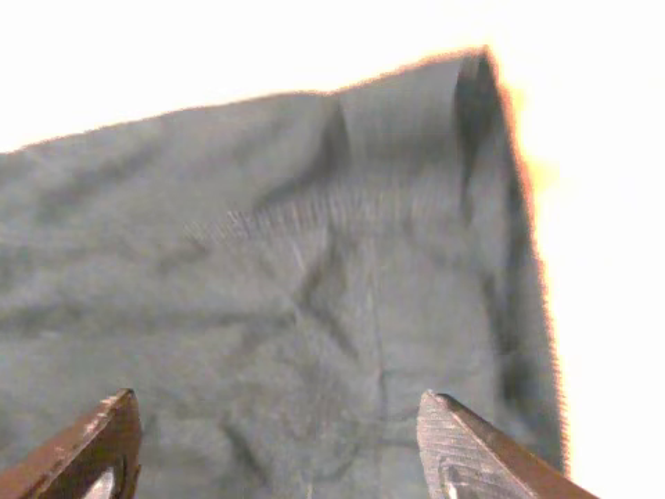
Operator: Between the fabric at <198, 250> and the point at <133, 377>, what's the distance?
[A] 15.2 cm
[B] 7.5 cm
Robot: B
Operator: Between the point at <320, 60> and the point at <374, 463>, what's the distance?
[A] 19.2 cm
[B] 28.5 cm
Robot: A
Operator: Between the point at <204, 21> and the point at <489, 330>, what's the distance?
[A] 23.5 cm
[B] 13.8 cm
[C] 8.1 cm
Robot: A
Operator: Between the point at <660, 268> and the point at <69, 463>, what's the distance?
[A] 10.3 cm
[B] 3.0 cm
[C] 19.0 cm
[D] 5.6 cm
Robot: C
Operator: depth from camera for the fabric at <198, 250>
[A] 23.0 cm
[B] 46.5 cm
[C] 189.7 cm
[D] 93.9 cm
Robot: A
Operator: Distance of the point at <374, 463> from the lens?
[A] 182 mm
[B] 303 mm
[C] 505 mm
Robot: A
